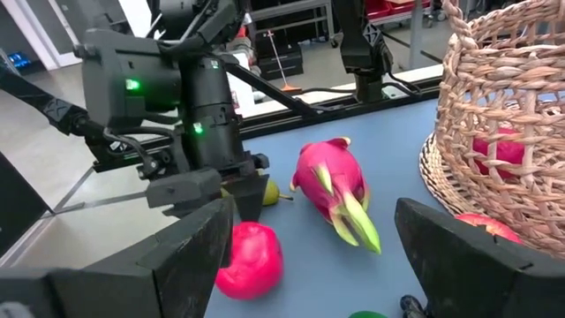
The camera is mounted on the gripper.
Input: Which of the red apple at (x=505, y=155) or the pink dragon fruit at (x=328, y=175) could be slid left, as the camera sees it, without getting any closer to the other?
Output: the pink dragon fruit
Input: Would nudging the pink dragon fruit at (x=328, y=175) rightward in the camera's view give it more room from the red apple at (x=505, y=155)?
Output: no
